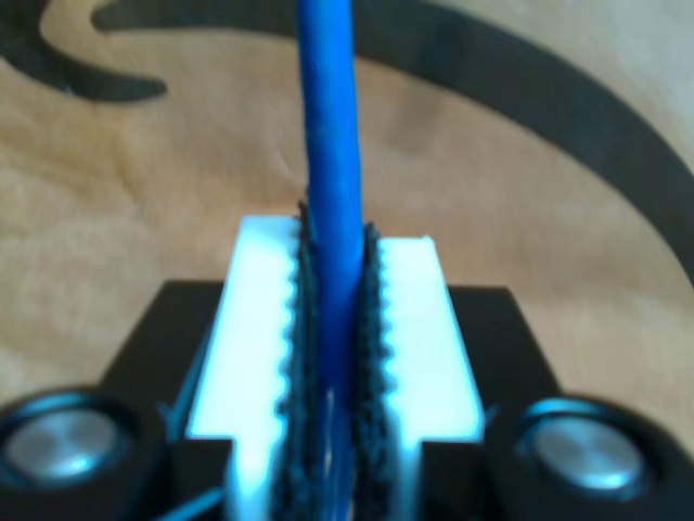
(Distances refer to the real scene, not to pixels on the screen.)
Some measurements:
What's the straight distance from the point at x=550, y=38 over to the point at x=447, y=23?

About 0.030 m.

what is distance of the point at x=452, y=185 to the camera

About 0.215 m.

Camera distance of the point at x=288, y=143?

About 0.211 m.

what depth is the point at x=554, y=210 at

About 0.218 m.

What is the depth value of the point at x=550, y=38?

About 0.190 m.

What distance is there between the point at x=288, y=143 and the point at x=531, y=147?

About 0.077 m.

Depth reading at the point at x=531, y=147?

About 0.207 m.

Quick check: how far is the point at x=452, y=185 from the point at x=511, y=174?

About 0.019 m.

